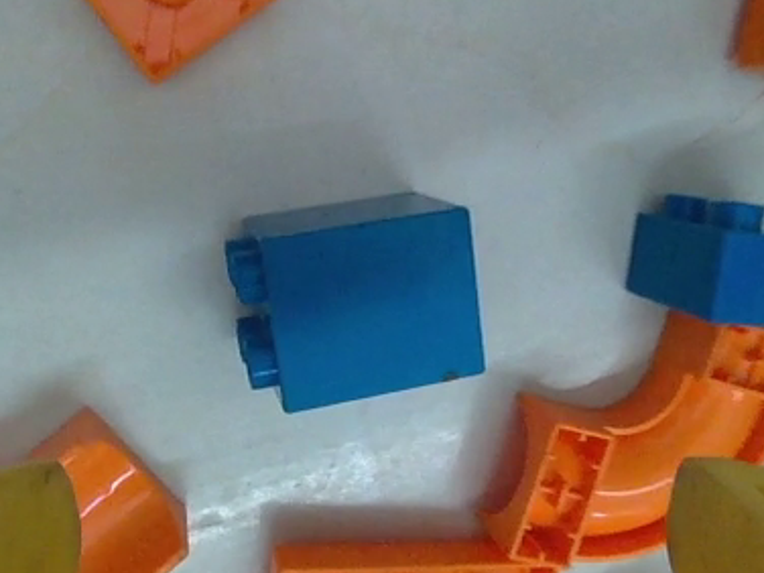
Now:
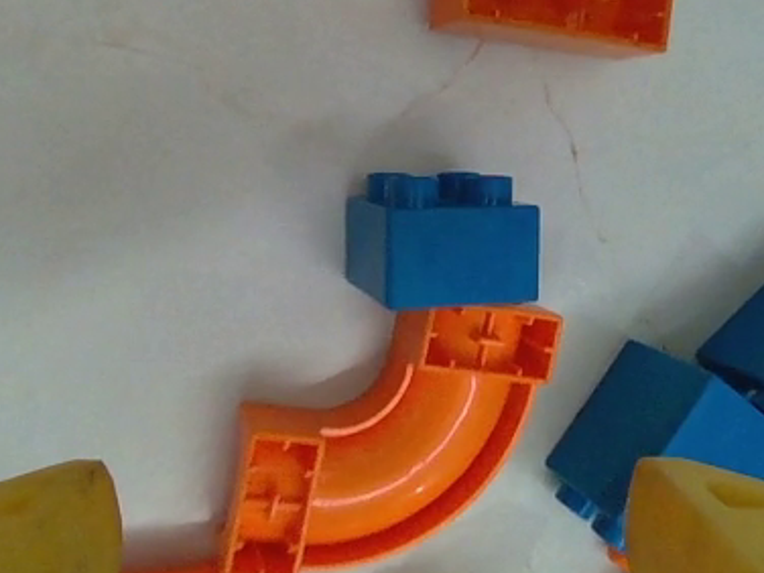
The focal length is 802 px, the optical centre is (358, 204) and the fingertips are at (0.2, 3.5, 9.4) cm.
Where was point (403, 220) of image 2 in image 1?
[736, 242]
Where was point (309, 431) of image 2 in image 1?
[598, 427]
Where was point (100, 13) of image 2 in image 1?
[455, 15]
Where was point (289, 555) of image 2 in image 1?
[567, 542]
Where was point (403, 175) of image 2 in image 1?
[703, 200]
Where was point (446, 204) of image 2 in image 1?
out of view
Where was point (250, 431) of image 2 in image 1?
[548, 421]
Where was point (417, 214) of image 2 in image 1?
[751, 238]
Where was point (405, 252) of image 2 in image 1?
[732, 272]
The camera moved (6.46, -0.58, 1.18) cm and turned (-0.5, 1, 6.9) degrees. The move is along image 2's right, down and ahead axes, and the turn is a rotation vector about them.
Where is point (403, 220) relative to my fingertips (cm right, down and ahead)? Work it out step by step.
Match in image 1: (736, 242)
Lens distortion: small
With the camera's turn undone = (736, 242) rotated by (0.5, -1, -6.9) degrees = (720, 190)
Disparity in x = 720 − 403 = 317 px
Pixels from centre = 720 − 358 = 362 px
Depth = (focal length × move right − pixels from centre × move ahead) ÷ disparity = (802 × 6.46 − 362 × 1.18) ÷ 317 = (5180.92 − 427.16) ÷ 317 = 4753.76 ÷ 317 = 15.0 cm
Right of the camera = (x − centre x) × depth ÷ focal length = (403 − 358) × 15.0 ÷ 802 = 0.8 cm
Down from the camera = (y − centre y) × depth ÷ focal length = (220 − 204) × 15.0 ÷ 802 = 0.3 cm
Offset = (right, down, depth) − fingertips = (0.8, 0.3, 15.0) − (0.2, 3.5, 9.4) = (0.6, -3.2, 5.6) cm
If I closed now, would that point be between the fingertips? no
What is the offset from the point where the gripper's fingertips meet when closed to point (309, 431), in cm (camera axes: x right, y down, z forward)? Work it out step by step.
Match in image 1: (598, 427)
Lens distortion: small
With the camera's turn undone = (598, 427) rotated by (0.5, -1, -6.9) degrees = (607, 389)
Disparity in x = 607 − 309 = 298 px
Pixels from centre = 607 − 358 = 249 px
Depth = (focal length × move right − pixels from centre × move ahead) ÷ disparity = (802 × 6.46 − 249 × 1.18) ÷ 298 = (5180.92 − 293.82) ÷ 298 = 4887.1 ÷ 298 = 16.4 cm
Right of the camera = (x − centre x) × depth ÷ focal length = (309 − 358) × 16.4 ÷ 802 = -1.0 cm
Down from the camera = (y − centre y) × depth ÷ focal length = (431 − 204) × 16.4 ÷ 802 = 4.6 cm
Offset = (right, down, depth) − fingertips = (-1.0, 4.6, 16.4) − (0.2, 3.5, 9.4) = (-1.2, 1.1, 7.0) cm
If I closed now, would that point be between the fingertips? no
